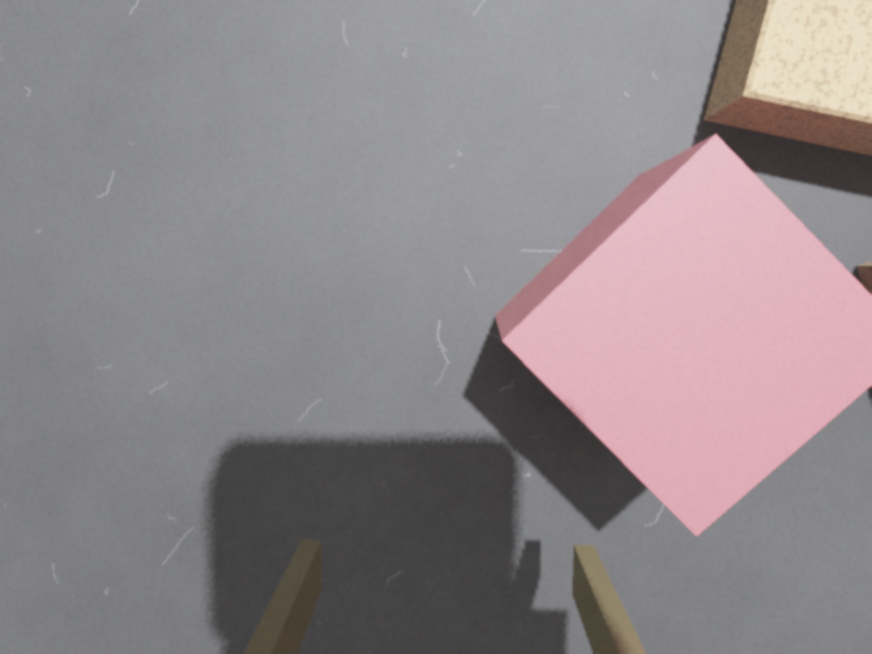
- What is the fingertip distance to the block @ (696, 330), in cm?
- Roughly 6.2 centimeters.
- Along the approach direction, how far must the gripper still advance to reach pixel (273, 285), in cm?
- 4.0 centimeters.
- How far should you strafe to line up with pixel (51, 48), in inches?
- From here, 3.8 inches left.
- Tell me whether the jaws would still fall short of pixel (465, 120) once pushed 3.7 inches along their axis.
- no
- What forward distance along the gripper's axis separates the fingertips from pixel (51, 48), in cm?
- Looks like 4.4 centimeters.
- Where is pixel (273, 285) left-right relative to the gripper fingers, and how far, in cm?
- It comes to 4.3 centimeters left.
